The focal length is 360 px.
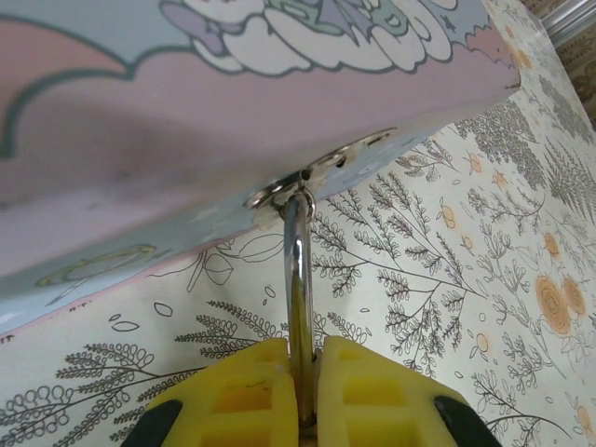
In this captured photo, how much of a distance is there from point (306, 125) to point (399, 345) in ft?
0.383

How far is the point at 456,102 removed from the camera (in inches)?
3.27

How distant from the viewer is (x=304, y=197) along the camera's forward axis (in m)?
0.079

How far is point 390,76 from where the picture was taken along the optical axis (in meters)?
0.070

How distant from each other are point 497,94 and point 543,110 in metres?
0.380

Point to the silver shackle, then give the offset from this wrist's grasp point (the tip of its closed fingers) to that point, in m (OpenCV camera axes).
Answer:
(296, 270), offset (-0.003, -0.025, -0.020)

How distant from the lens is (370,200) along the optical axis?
6.61 inches

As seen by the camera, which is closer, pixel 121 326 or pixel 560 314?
pixel 121 326

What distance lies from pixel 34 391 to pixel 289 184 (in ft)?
0.235

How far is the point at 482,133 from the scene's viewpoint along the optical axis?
0.274m

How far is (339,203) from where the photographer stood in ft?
0.510

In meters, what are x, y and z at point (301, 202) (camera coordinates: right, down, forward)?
(0.000, -0.005, 0.078)

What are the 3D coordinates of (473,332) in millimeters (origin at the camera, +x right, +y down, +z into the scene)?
(84, 53, 176)

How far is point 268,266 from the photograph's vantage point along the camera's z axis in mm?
124

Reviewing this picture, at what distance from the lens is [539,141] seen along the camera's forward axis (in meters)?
0.348

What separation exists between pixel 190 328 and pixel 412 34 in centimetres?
9.3

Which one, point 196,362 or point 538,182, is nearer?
point 196,362

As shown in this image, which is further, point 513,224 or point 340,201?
point 513,224
